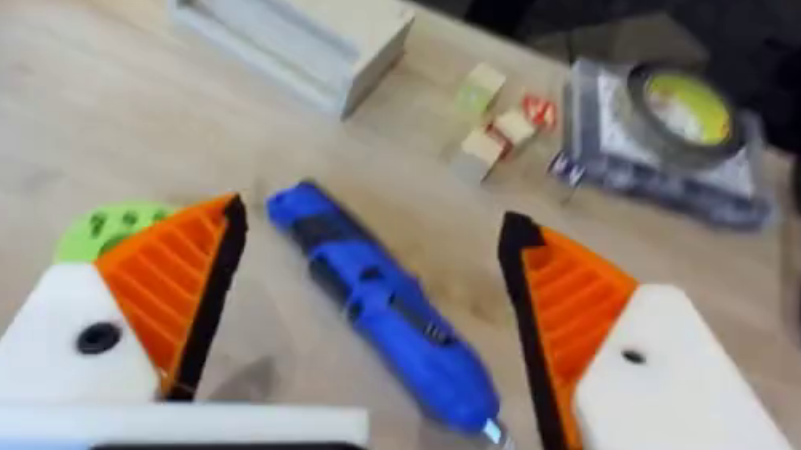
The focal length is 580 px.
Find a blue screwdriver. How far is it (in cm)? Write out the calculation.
Position in the image: (385, 305)
Endpoints: (291, 187), (499, 444)
Apparent size = sqrt((499 - 291)^2 + (444 - 187)^2) = 331 px
Real size ≈ 21.2 cm
Distance = focal length * real size / apparent size = 580 * 21.2 / 331 = 37.1 cm
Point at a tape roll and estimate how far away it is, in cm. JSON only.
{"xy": [680, 115], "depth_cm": 54.5}
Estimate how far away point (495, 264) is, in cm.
45.4
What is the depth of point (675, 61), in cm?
200.4
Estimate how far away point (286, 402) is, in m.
0.36
